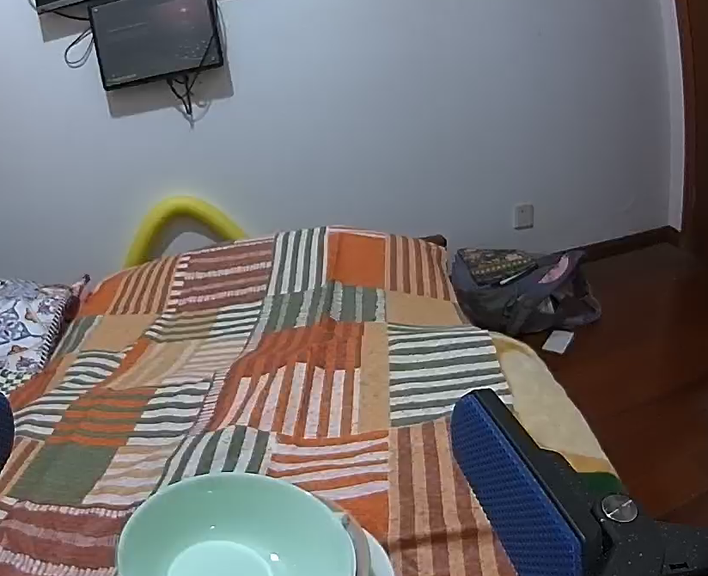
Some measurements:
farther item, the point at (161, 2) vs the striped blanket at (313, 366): The point at (161, 2)
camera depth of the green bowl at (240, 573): 0.3 m
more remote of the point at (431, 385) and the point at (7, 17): The point at (7, 17)
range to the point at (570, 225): 2.1 m
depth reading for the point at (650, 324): 1.7 m
